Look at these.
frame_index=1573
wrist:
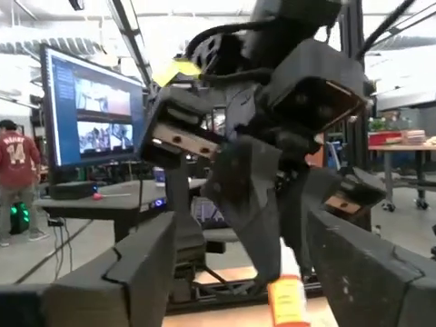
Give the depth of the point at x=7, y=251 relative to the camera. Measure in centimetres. About 330.2 cm.
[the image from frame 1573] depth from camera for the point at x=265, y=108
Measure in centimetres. It's roughly 20.4 cm from the lens.
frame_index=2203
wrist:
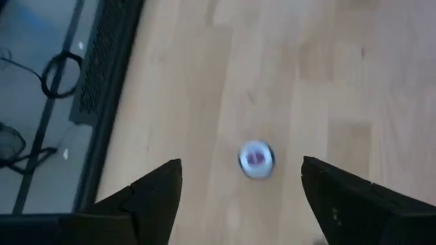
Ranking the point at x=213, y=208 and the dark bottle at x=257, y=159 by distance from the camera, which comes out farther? I think the point at x=213, y=208.
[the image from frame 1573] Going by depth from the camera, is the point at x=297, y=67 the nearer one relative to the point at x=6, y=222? yes
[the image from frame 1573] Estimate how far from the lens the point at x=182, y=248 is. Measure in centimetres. About 52.4 cm from the camera.
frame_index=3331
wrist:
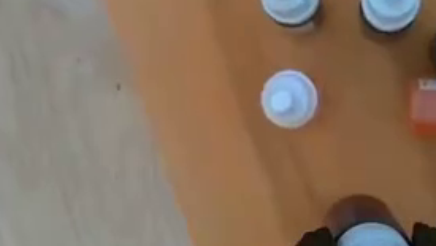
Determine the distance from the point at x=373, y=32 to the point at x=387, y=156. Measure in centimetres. ~4.4 cm
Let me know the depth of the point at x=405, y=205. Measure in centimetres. I'd say 17.5 cm.
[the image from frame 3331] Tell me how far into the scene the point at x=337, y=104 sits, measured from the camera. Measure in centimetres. Around 18.0 cm.
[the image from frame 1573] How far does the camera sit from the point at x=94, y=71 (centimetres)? Close to 119.0 cm.
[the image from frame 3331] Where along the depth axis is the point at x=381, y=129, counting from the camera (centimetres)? Depth: 17.6 cm.
